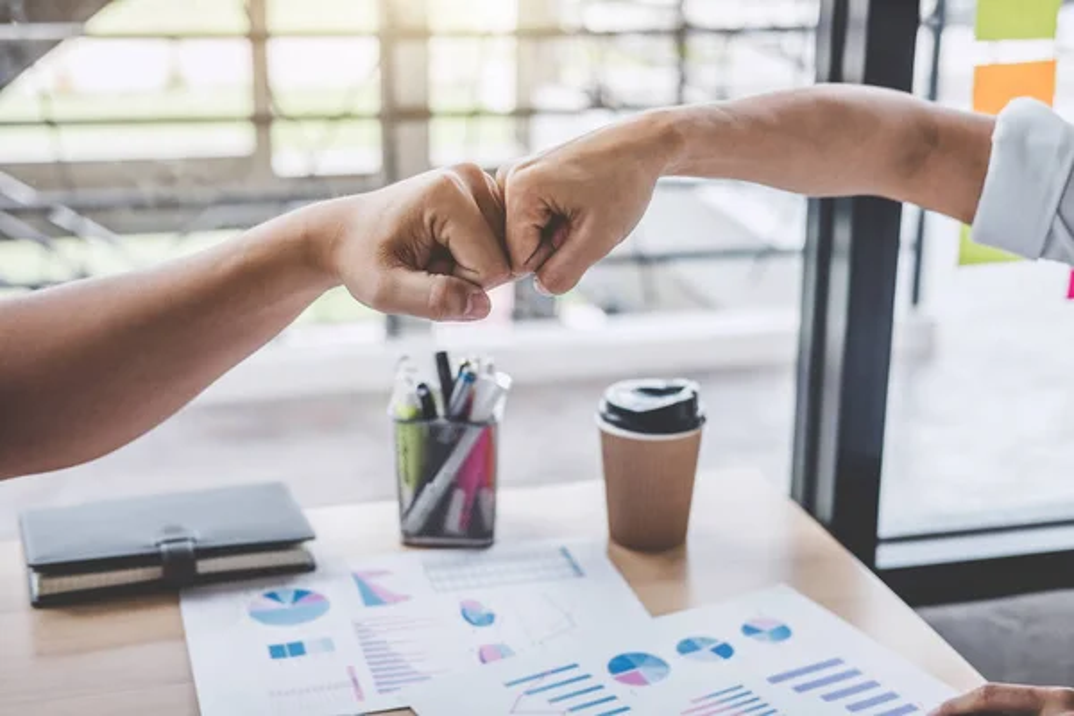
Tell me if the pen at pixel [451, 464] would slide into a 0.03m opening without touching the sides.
yes
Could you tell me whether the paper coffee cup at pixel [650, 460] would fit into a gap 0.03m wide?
no
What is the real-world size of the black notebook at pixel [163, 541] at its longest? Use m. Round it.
The longest measurement of the black notebook at pixel [163, 541] is around 0.2m.
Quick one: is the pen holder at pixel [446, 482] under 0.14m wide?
yes
